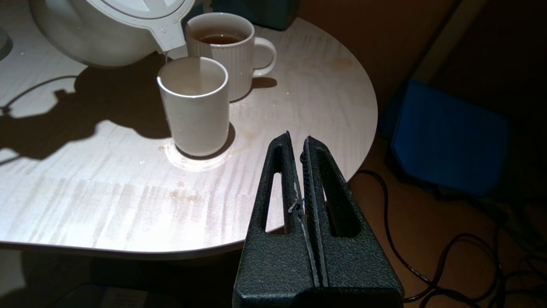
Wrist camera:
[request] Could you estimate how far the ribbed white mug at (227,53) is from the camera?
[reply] Its depth is about 37.4 centimetres.
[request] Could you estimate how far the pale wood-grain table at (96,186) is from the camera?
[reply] Its depth is about 33.6 centimetres.
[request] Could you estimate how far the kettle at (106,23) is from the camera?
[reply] Its depth is about 24.2 centimetres.
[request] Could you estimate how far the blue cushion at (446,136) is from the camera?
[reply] Its depth is about 75.8 centimetres.
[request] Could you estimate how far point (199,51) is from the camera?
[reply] Its depth is about 37.8 centimetres.
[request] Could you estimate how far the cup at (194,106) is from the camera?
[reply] Its depth is about 30.4 centimetres.
